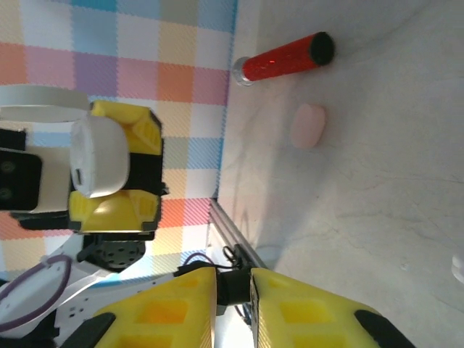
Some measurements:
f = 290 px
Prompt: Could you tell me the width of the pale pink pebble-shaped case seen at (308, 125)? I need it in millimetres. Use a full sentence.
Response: Width-wise, the pale pink pebble-shaped case seen at (308, 125) comes in at 42 mm.

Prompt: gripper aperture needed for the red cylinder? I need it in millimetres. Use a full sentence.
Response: The red cylinder is approximately 37 mm in width.

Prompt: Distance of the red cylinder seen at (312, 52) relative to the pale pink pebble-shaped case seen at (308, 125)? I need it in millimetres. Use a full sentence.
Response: The vector from the pale pink pebble-shaped case seen at (308, 125) to the red cylinder seen at (312, 52) has a length of 85 mm.

